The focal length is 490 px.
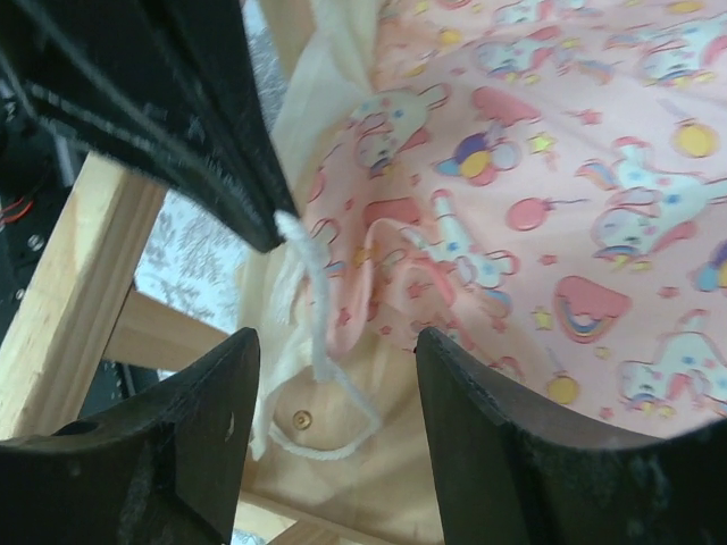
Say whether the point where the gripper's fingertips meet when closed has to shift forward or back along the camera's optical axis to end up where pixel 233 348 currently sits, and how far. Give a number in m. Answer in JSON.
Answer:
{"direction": "back", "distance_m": 0.028}

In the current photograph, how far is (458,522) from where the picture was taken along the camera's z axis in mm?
99

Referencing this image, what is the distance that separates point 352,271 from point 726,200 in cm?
16.2

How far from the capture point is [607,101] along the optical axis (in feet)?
0.73

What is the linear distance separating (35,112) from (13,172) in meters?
0.42

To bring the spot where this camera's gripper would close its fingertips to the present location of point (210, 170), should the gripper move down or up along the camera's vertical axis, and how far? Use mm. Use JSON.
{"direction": "up", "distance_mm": 47}

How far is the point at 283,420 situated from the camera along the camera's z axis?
1.030 ft

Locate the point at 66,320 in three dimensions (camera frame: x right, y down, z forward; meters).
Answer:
(-0.087, 0.014, 0.138)

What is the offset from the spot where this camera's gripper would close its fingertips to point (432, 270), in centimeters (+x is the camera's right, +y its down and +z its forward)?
(4.2, -2.1, 9.4)

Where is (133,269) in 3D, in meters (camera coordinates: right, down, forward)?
(-0.078, -0.001, 0.162)

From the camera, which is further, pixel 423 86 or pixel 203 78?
pixel 423 86

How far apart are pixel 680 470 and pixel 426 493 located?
0.28 metres

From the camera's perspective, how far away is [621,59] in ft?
0.87

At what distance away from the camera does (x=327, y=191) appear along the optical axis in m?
0.24

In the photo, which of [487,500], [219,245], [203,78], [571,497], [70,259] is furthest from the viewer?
[219,245]

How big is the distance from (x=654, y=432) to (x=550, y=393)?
59 mm

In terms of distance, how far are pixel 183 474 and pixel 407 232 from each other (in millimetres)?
170

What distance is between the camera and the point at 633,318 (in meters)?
0.23

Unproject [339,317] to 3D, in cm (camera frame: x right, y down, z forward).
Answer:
(-1.2, 2.2, 24.2)

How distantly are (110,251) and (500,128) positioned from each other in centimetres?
16.9

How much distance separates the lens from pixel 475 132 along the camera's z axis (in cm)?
23.0

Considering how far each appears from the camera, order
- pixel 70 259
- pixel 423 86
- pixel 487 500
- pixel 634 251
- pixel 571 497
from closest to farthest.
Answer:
pixel 571 497, pixel 487 500, pixel 70 259, pixel 634 251, pixel 423 86

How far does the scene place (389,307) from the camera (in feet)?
0.87

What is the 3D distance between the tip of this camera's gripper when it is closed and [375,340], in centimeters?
17.8

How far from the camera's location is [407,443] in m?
0.30

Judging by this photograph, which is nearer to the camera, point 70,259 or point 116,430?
point 116,430
